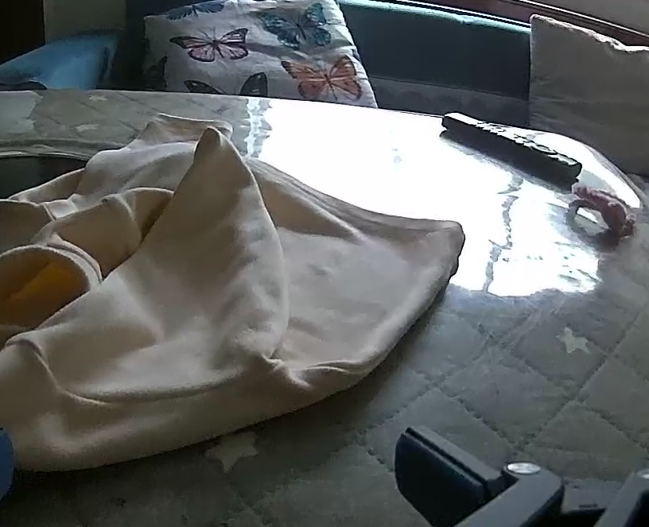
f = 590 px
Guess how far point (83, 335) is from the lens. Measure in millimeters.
197 mm
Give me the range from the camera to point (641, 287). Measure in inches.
15.0 in
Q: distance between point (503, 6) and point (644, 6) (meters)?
0.960 m
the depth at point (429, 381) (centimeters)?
26.4 cm
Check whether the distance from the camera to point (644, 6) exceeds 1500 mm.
yes
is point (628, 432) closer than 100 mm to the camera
no
